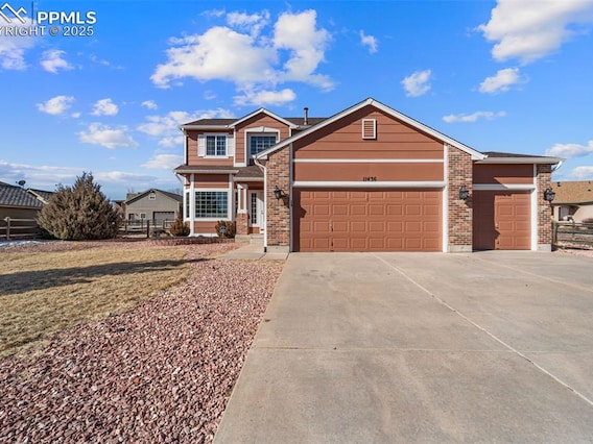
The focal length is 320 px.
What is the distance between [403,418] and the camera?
7.99ft

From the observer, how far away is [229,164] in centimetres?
1848

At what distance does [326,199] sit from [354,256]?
7.89 ft

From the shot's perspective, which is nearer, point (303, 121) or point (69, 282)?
point (69, 282)

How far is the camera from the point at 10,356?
3.44 metres

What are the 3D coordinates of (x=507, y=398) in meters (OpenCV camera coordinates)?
(1.76, 1.47, 2.69)

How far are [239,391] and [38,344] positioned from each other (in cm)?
265

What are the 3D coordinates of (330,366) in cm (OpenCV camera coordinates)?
(34, 144, 324)

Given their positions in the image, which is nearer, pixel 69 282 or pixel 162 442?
pixel 162 442

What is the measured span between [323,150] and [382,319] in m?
8.06

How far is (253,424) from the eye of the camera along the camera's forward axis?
237cm

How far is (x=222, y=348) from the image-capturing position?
3.63m

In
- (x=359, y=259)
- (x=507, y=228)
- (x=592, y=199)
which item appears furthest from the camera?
(x=592, y=199)

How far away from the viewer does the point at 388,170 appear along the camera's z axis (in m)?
11.6

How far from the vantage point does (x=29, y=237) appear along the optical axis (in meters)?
19.0

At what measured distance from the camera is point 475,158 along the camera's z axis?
11.4 meters

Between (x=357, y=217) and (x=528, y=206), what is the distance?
6550 mm

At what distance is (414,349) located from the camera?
11.9 feet

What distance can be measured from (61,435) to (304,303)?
11.7 feet

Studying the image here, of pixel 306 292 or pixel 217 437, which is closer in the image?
pixel 217 437

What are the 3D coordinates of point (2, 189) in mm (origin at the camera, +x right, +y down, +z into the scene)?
(-20029, -2248, 22362)

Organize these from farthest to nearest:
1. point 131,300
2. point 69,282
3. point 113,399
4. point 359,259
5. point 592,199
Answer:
point 592,199 > point 359,259 > point 69,282 > point 131,300 > point 113,399

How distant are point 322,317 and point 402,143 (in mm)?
8795
